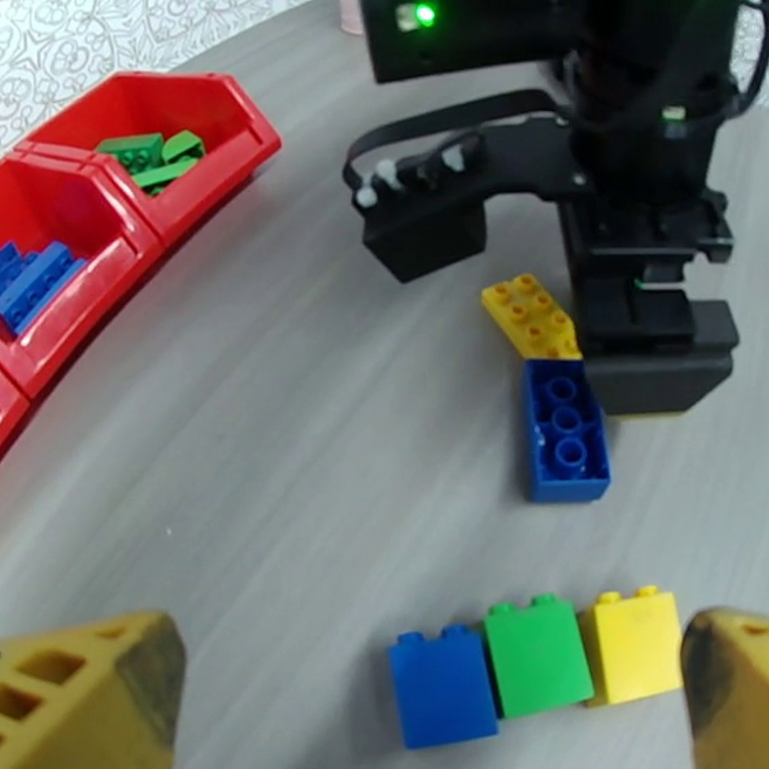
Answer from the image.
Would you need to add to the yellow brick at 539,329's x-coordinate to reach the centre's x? No
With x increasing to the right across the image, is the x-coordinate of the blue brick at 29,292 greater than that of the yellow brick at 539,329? No
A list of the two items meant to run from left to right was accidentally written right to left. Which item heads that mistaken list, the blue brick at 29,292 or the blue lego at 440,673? The blue lego
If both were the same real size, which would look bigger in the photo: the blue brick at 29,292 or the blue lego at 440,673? The blue lego
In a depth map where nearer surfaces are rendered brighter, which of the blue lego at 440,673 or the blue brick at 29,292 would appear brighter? The blue lego
